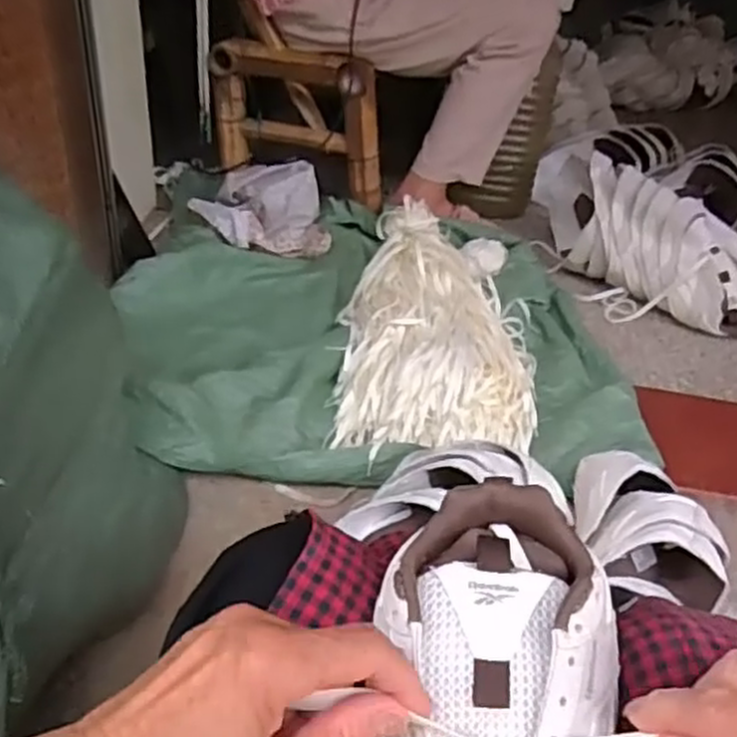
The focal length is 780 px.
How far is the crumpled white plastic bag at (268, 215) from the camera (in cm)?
134.9
